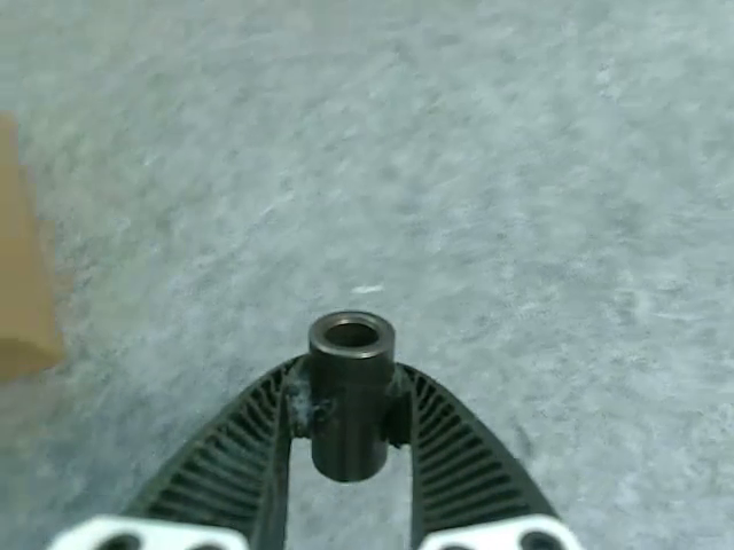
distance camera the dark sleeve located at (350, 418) 0.111 metres from the camera.
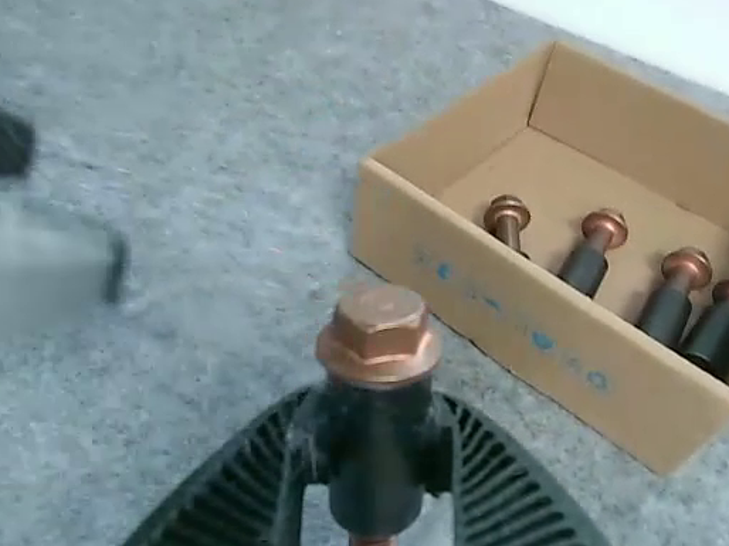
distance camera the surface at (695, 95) 0.395 metres from the camera.
